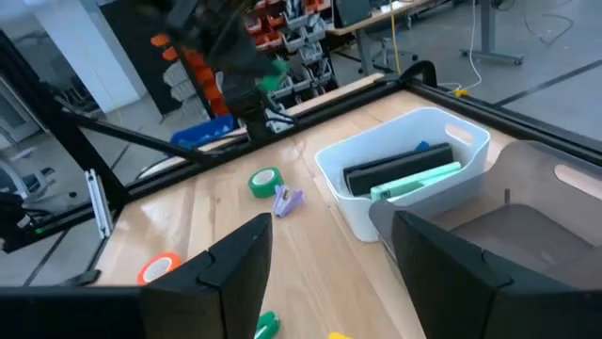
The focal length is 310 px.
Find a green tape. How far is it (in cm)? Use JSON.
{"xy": [264, 180], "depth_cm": 54.4}
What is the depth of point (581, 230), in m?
0.296
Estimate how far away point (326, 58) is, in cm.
233.9
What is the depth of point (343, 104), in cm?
74.0
